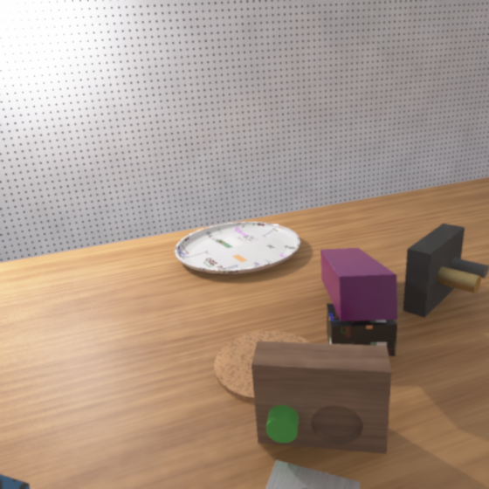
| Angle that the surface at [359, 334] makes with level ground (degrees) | 90 |
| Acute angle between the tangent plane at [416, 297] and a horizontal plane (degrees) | 90 |
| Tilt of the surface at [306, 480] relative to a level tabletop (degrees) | 0 |
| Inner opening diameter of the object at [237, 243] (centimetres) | 16.3 |
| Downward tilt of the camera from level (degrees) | 22 |
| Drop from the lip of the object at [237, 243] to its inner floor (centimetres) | 1.1 |
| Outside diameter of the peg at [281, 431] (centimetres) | 1.9 |
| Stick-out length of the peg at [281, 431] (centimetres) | 1.2 |
